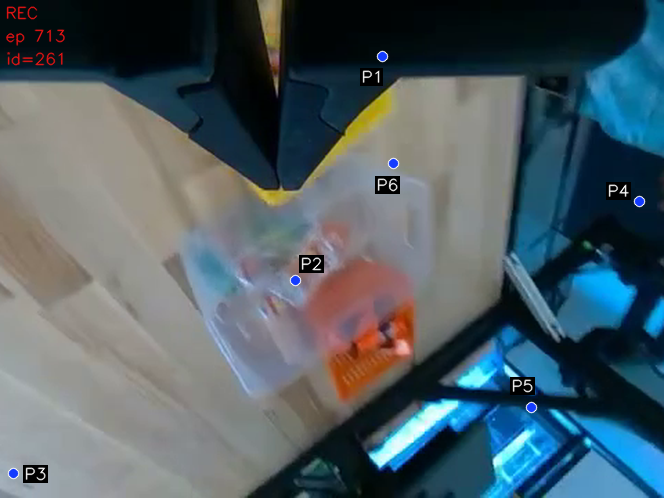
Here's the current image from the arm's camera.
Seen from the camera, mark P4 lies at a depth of 235.9 cm.
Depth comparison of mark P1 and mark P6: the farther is mark P6.
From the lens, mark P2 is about 39.5 cm away.
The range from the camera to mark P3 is 37.3 cm.
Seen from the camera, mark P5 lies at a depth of 66.0 cm.
